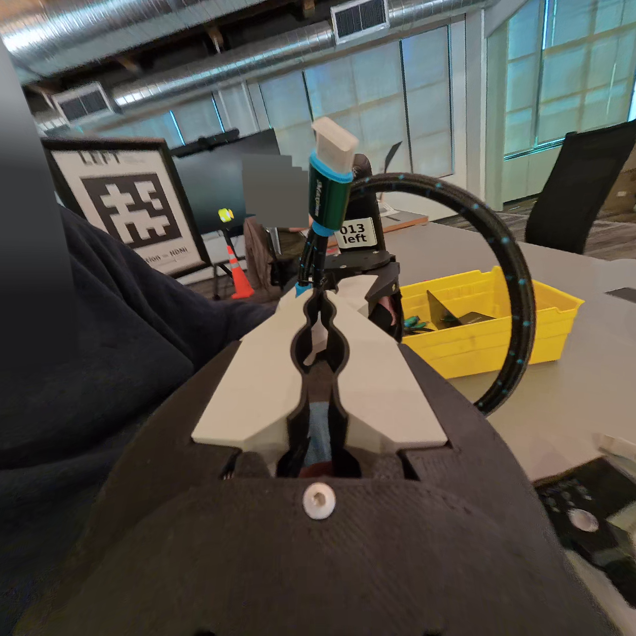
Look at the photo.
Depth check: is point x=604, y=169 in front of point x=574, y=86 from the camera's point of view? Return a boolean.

True

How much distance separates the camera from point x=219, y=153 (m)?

Approximately 3.33 metres.

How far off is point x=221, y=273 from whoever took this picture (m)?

Approximately 4.88 metres.

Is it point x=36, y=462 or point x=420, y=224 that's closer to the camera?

Point x=36, y=462.

